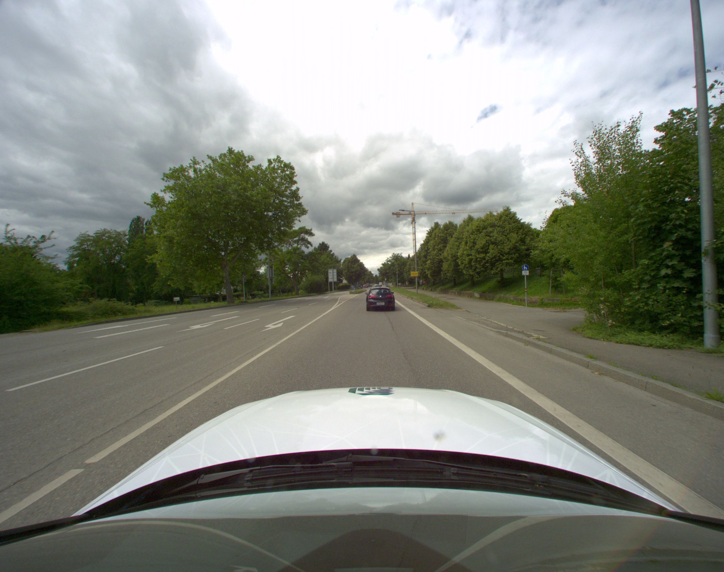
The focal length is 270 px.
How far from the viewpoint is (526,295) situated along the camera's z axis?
20.9 meters

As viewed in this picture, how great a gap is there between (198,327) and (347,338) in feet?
21.6

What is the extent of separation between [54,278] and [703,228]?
2770 centimetres

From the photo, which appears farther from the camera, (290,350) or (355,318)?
(355,318)

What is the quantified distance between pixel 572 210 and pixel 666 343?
4.24 meters

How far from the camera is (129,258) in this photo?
79305 mm

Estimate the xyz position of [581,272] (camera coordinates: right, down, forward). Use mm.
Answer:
(6568, -371, 8300)

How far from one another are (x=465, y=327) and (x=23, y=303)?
67.4ft

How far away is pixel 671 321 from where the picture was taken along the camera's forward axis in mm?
5708

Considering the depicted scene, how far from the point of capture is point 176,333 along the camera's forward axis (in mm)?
9375

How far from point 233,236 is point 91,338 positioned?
15.8m

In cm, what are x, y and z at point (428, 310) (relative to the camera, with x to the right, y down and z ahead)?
(361, 151, 1577)

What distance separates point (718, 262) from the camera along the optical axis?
213 inches

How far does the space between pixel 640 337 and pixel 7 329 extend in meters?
23.4

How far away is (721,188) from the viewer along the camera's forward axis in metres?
4.53

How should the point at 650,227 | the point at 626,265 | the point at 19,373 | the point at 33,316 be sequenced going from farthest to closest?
the point at 33,316 → the point at 626,265 → the point at 650,227 → the point at 19,373

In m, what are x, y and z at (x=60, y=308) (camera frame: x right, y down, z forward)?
(-17.61, 1.35, 15.58)

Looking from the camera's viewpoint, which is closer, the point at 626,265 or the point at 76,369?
the point at 76,369

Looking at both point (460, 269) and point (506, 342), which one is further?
point (460, 269)

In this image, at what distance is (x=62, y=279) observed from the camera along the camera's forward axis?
16294mm

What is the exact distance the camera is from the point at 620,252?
26.1ft

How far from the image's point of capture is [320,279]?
52999 mm

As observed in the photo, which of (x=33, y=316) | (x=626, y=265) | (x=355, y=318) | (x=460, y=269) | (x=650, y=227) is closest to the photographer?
(x=650, y=227)
